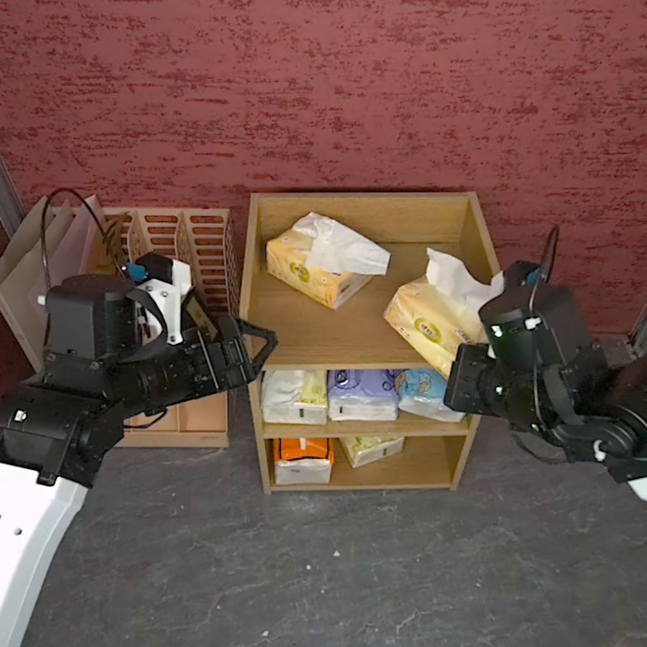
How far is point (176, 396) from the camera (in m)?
0.568
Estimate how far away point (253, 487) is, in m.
1.001
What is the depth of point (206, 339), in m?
0.564
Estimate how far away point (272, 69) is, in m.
0.862
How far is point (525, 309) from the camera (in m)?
0.436
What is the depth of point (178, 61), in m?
0.854
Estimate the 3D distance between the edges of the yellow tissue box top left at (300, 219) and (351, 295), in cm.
13.2
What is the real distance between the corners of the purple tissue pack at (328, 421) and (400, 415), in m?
0.105
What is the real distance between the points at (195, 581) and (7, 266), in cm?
55.1
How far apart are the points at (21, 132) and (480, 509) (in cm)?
95.0
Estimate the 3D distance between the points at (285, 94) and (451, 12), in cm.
25.2
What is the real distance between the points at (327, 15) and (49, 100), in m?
0.435
